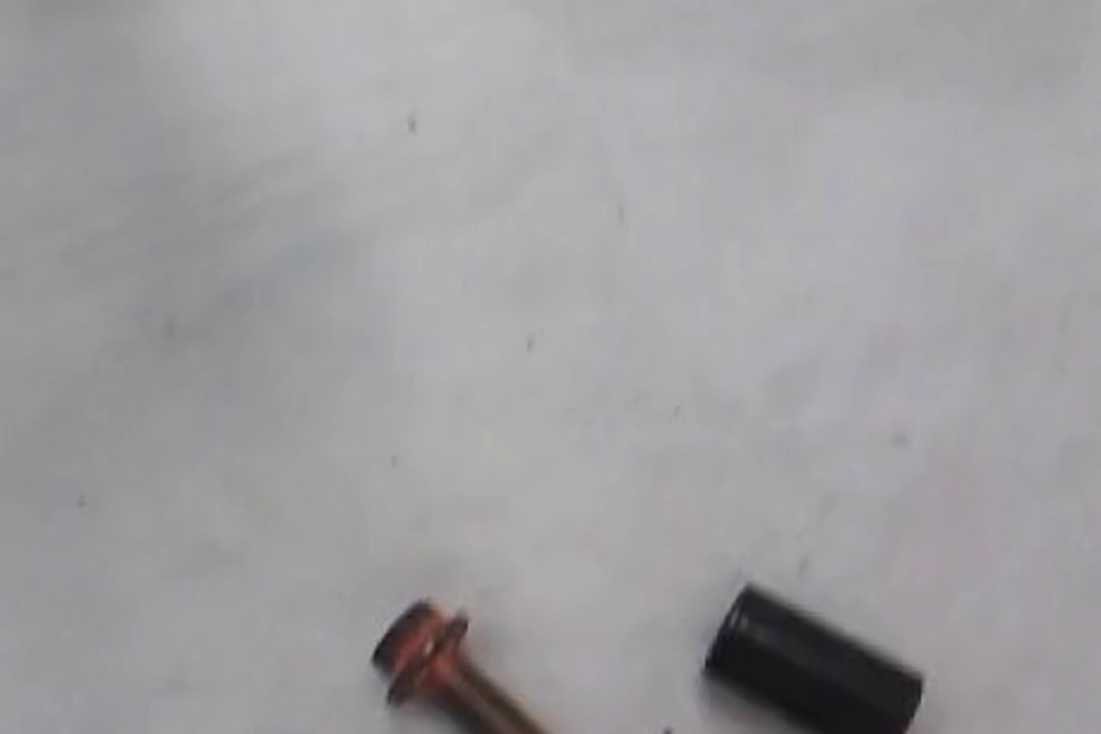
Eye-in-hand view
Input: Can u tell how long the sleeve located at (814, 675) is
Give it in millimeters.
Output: It's about 35 millimeters long.
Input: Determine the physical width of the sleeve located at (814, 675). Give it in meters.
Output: That'd be about 0.018 meters.
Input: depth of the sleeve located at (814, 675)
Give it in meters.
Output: 0.200 meters from the camera.
